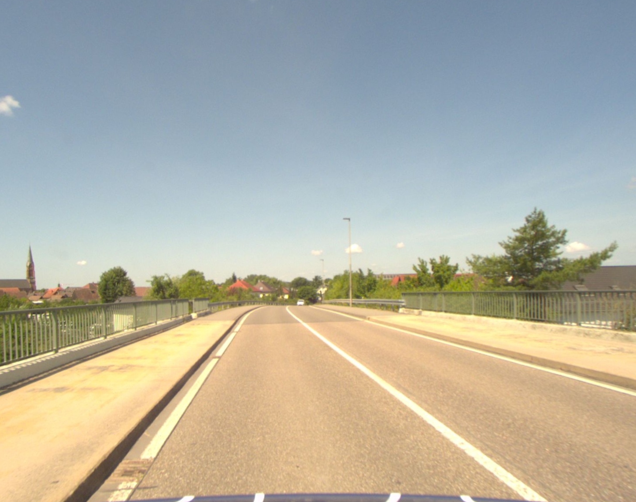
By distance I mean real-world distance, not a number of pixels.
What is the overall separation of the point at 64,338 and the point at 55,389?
1.98 metres

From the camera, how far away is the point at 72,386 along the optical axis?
19.6ft

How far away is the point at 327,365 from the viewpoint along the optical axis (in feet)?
28.3

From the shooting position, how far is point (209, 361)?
9330 mm

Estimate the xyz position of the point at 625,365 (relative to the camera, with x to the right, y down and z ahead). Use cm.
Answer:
(522, 202, 762)

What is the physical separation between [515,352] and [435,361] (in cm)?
180

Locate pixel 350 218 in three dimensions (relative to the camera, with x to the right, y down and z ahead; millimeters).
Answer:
(2570, -2814, 37266)

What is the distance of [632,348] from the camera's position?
9.12 metres

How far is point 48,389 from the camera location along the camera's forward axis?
18.7ft

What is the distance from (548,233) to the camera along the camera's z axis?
18064mm

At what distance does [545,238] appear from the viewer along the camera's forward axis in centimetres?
1814

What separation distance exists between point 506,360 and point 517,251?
1092 cm

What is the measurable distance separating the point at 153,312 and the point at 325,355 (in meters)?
7.40

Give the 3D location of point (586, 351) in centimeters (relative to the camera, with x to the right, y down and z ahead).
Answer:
(565, 220, 936)

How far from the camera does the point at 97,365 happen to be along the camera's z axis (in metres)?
7.68

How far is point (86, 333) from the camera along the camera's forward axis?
839 centimetres

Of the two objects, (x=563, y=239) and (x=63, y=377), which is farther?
(x=563, y=239)

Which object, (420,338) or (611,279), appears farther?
(611,279)

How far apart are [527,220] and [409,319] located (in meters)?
6.09

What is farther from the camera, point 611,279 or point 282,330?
point 611,279

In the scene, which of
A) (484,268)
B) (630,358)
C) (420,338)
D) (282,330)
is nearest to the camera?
(630,358)

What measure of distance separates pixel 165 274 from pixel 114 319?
3161 centimetres

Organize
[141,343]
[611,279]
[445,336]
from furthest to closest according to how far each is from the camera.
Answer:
[611,279]
[445,336]
[141,343]
